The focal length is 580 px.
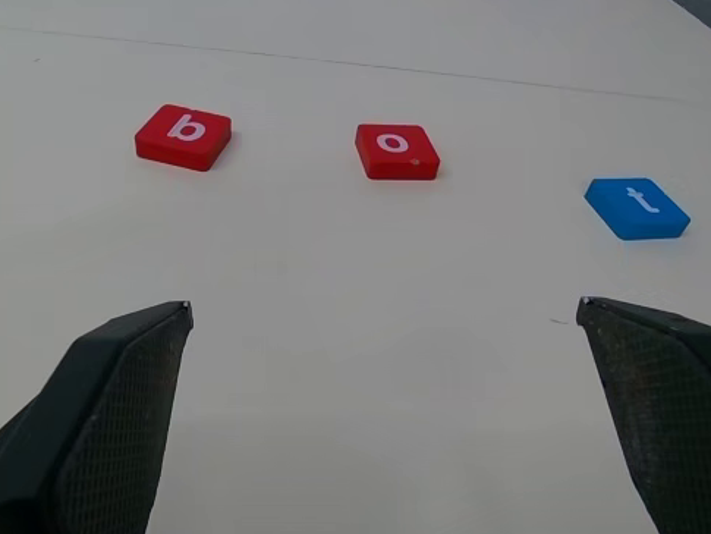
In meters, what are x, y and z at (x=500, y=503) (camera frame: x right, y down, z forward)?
(0.036, 0.058, 0.143)

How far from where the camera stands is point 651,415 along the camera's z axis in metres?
0.084

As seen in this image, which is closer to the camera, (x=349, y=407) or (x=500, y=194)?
(x=349, y=407)

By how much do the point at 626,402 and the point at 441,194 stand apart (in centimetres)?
16.9

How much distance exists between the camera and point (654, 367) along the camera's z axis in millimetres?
84

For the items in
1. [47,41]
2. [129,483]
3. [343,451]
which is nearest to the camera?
[129,483]

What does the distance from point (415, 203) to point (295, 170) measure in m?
0.053

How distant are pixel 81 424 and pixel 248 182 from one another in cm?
18.3

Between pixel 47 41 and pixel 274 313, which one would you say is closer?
pixel 274 313

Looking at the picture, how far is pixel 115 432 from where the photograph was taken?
0.068 metres

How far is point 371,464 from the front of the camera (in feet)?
0.498

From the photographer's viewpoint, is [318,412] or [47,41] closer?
[318,412]

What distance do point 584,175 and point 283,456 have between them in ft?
0.690

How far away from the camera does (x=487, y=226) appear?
0.241 m

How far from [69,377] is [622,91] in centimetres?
38.5

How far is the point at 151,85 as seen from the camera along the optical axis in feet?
0.921

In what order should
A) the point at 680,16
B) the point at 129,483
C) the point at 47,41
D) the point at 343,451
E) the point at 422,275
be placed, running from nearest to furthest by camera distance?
the point at 129,483 → the point at 343,451 → the point at 422,275 → the point at 47,41 → the point at 680,16

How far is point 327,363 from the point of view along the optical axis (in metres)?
0.174

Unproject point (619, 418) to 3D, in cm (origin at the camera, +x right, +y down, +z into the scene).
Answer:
(4.2, 2.4, 9.4)

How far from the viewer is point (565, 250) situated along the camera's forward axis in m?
0.238

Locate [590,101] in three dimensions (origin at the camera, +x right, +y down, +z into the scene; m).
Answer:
(0.140, -0.099, 0.351)

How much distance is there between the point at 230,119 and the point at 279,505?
0.175 m

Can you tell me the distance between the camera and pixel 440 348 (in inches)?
7.29
